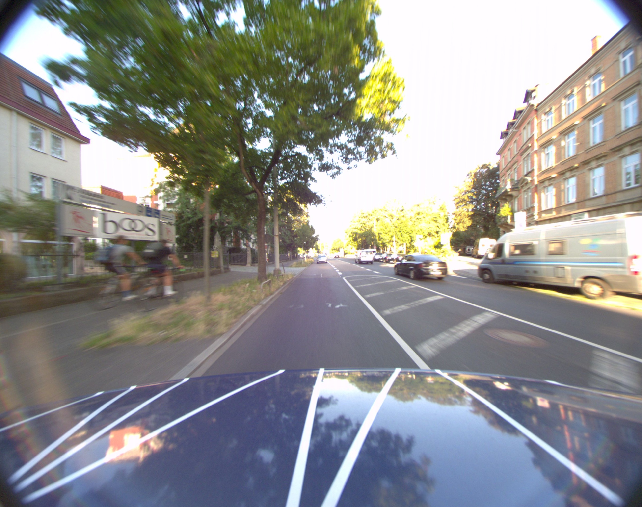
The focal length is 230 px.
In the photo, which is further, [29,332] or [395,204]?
[395,204]

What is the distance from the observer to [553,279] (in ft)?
26.4

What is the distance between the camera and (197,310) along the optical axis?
571 cm

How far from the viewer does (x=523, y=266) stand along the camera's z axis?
9.12 metres

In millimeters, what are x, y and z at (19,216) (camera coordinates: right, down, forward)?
(-9524, -1231, 7097)

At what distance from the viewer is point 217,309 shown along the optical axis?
5.75 m

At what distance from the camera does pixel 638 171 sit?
14.3 metres

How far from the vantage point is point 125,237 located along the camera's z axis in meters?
8.96

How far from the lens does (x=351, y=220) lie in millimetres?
66387

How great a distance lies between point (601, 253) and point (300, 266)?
23.0 m

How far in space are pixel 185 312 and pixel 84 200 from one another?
6495 mm

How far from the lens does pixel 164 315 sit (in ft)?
17.8

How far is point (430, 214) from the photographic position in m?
40.3

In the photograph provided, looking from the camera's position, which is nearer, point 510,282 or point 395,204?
point 510,282

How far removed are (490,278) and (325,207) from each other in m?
8.88

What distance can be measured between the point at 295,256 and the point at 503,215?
41.5 meters

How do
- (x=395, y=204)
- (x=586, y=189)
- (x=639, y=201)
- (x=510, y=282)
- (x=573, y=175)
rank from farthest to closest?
1. (x=395, y=204)
2. (x=573, y=175)
3. (x=586, y=189)
4. (x=639, y=201)
5. (x=510, y=282)

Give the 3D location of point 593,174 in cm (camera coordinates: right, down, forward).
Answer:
(2097, -631, 1742)

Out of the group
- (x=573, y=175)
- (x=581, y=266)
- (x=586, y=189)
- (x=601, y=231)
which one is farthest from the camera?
(x=573, y=175)

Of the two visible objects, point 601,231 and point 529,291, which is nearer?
point 601,231

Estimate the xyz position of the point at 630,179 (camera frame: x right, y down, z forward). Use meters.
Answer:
(20.33, -5.07, 14.85)

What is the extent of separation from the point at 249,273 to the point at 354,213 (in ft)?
174

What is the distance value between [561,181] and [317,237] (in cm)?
3206
